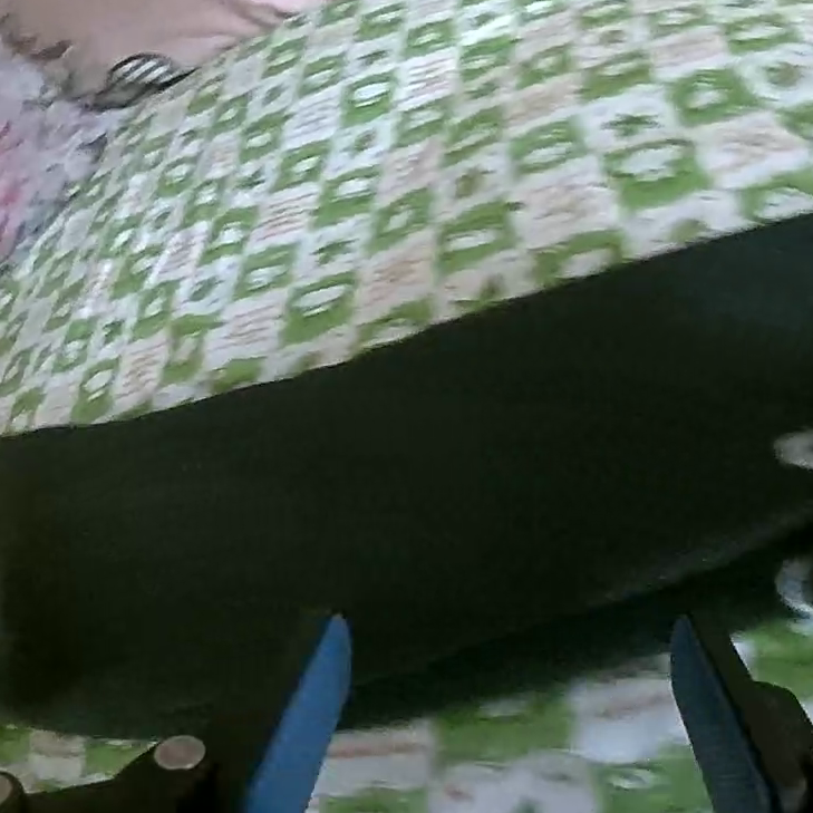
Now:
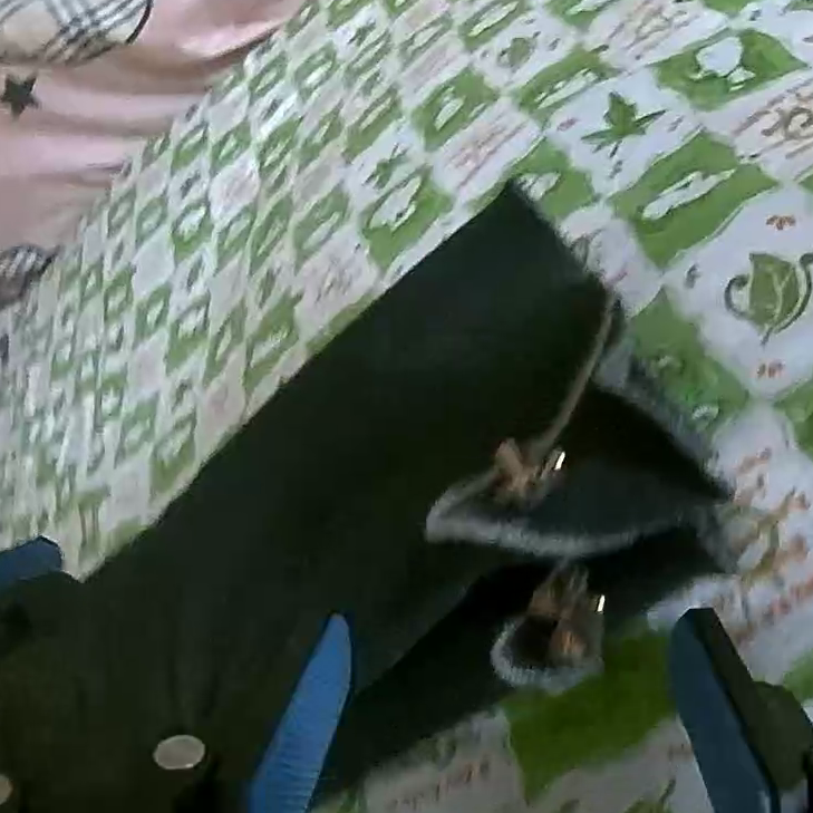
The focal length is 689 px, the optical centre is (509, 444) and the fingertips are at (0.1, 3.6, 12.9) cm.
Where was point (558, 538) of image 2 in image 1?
out of view
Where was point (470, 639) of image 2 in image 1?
[749, 566]
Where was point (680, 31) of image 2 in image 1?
out of view
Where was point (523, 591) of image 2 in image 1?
out of view
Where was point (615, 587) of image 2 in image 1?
out of view
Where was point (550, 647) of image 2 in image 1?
out of view
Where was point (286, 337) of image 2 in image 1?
[497, 238]
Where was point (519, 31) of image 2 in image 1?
[787, 57]
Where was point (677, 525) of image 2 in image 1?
out of view
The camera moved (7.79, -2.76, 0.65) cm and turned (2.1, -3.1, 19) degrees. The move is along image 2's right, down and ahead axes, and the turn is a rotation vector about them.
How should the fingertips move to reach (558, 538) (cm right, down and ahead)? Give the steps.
Match in image 1: out of view, so can't triangulate
Estimated depth ≈ 11.1 cm
Right of the camera = (x - centre x) · depth / focal length = (558 - 509) · 11.1 / 689 = 0.8 cm
Down from the camera = (y - centre y) · depth / focal length = (538 - 444) · 11.1 / 689 = 1.5 cm
From the fingertips = (right, down, depth) - fingertips = (0.8, 1.5, 11.1) - (0.1, 3.6, 12.9) = (0.7, -2.1, -1.8) cm
Between the fingers? no
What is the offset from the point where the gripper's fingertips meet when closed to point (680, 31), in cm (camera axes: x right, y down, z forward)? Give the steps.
Match in image 1: out of view, so can't triangulate
Estimated depth ≈ 20.8 cm
Right of the camera ≈ 6.1 cm
Down from the camera ≈ -14.7 cm
From the fingertips = (right, down, depth) - fingertips = (6.1, -14.7, 20.8) - (0.1, 3.6, 12.9) = (6.0, -18.3, 7.9) cm
Between the fingers? no
